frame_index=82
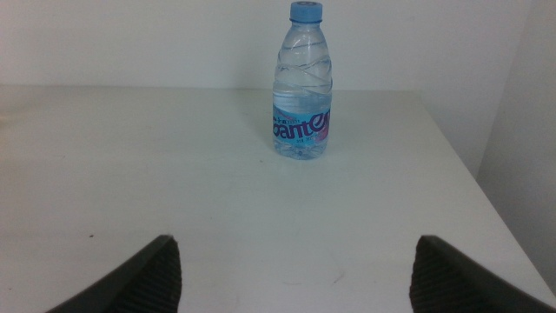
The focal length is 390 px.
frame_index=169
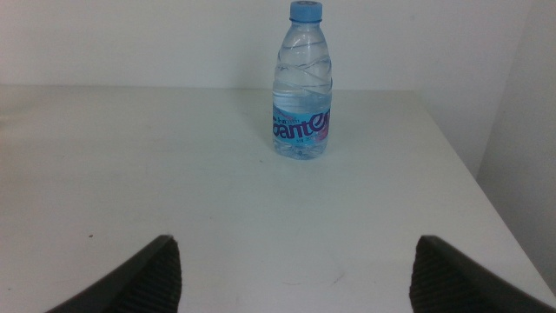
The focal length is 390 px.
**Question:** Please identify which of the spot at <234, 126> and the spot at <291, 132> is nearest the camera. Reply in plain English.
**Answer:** I'd say the spot at <291, 132>.

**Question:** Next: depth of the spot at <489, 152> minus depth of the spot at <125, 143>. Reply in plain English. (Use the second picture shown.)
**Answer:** Depth difference is 7.7 inches.

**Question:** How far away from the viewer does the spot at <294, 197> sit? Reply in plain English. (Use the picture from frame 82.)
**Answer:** 15.7 inches from the camera.

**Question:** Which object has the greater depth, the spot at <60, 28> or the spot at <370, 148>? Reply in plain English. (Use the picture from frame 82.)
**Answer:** The spot at <60, 28>.

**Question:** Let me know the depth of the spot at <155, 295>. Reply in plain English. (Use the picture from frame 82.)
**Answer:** The camera is 3.8 inches from the spot at <155, 295>.

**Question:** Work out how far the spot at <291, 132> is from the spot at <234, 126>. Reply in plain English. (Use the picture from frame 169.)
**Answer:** The distance is about 4.9 inches.

